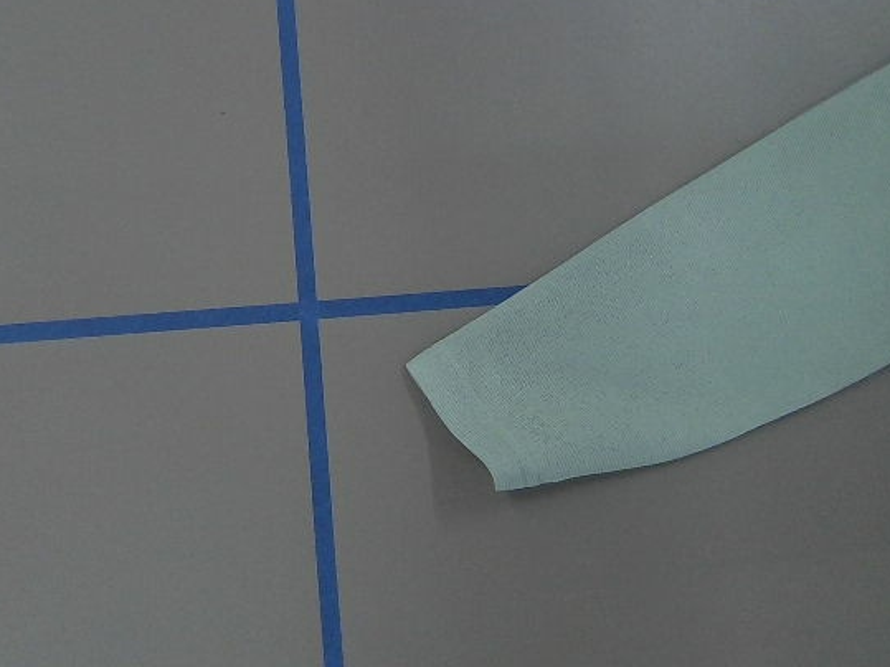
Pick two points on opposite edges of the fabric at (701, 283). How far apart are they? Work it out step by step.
Physical size ≈ 13.7 cm
Endpoints: (654, 204), (781, 415)
Size in the image = √((781 - 654)² + (415 - 204)²) = 246 px
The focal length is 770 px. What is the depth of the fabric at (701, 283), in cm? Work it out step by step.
Depth = focal length · physical size / size in the image = 770 · 13.7 / 246 = 42.9 cm
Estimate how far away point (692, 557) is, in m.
0.417
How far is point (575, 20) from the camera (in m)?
0.447
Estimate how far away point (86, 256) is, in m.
0.407
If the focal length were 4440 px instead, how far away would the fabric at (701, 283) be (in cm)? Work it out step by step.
Depth = focal length · physical size / size in the image = 4440 · 13.7 / 246 = 247.3 cm
